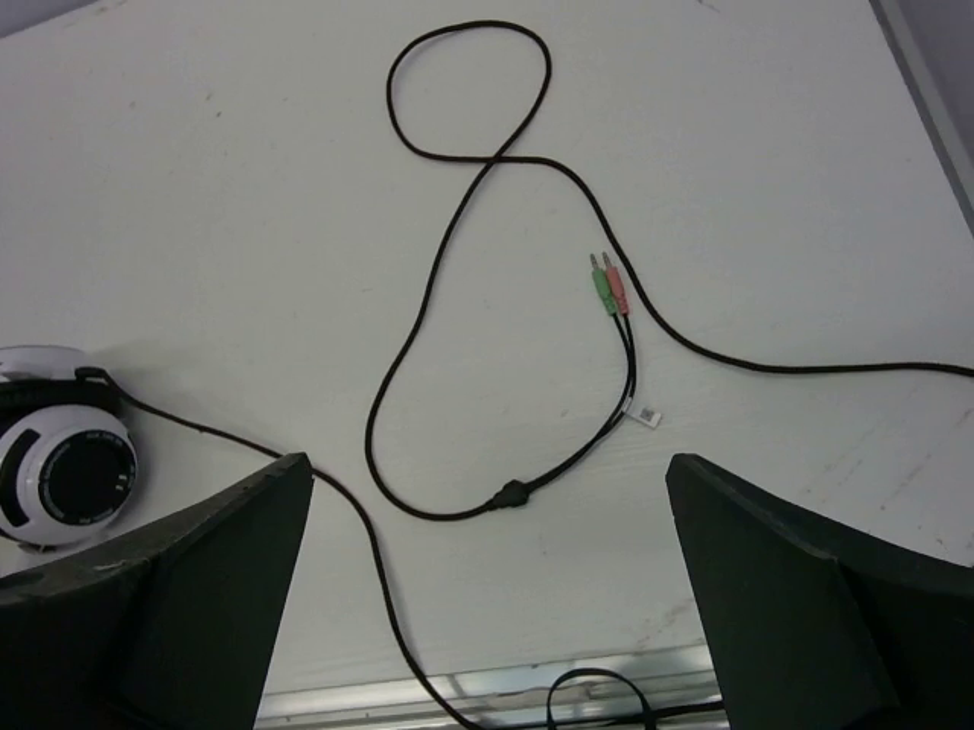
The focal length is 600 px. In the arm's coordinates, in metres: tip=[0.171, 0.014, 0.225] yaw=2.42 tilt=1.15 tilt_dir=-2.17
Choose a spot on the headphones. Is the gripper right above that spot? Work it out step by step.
Headphones: at (69, 464)
Spot straight below the gripper: (592, 513)
Error right in the image: about -0.337 m
Error up in the image: about 0.035 m
Image right, in the arm's axes = (cos(yaw), sin(yaw)) = (cos(2.42), sin(2.42)) = (-0.751, 0.661)
Image up, in the arm's axes = (-sin(yaw), cos(yaw)) = (-0.661, -0.751)
Move = error right * image right + error up * image up = -0.337 * (-0.751, 0.661) + 0.035 * (-0.661, -0.751) = (0.230, -0.249) m
Goal = tip + move = (0.171, 0.014) + (0.230, -0.249) = (0.401, -0.235) m
Distance to move = sqrt(0.230^2 + (-0.249)^2) = 0.339 m
Lined up (within 0.02 m)? 0.339 >= 0.02, so no
